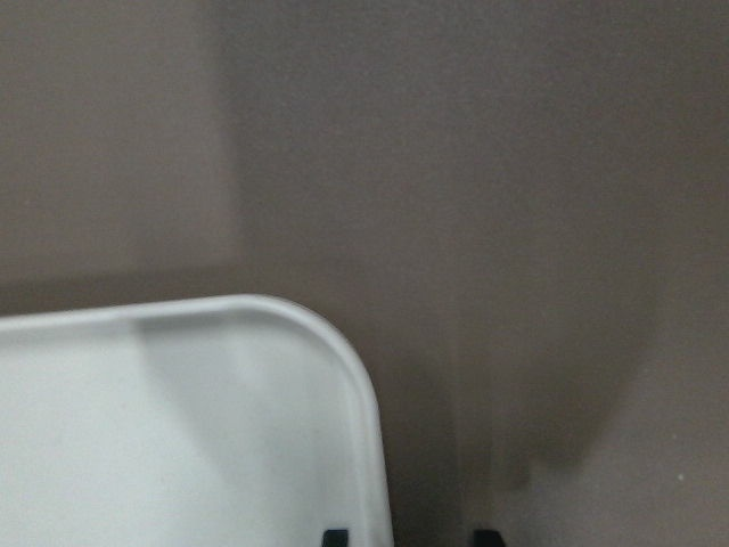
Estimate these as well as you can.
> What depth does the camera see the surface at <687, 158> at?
Somewhere near 13.2 centimetres.
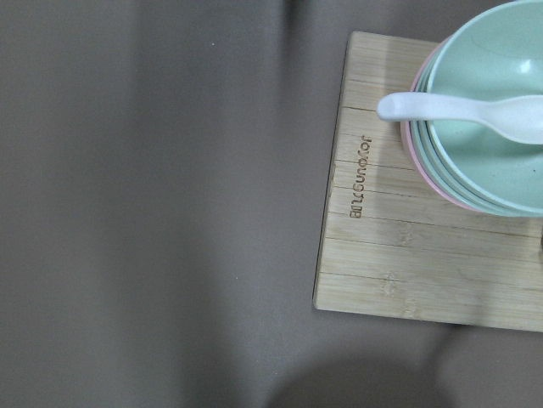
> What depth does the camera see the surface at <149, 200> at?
Somewhere near 34.5 centimetres.
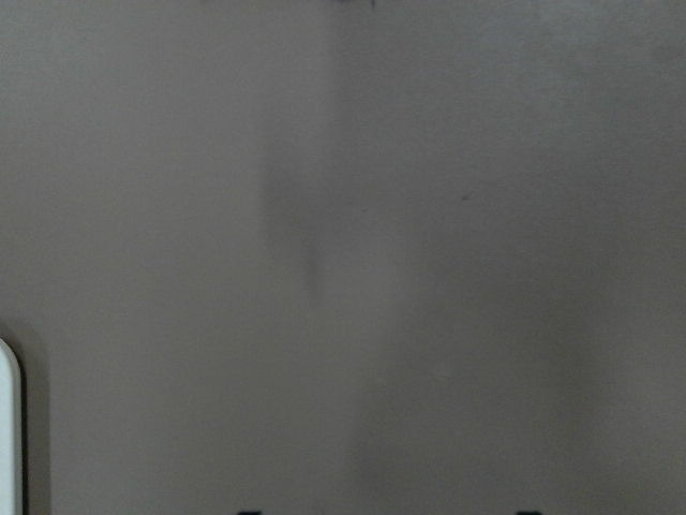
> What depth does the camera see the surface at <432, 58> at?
Somewhere near 27.1 centimetres.
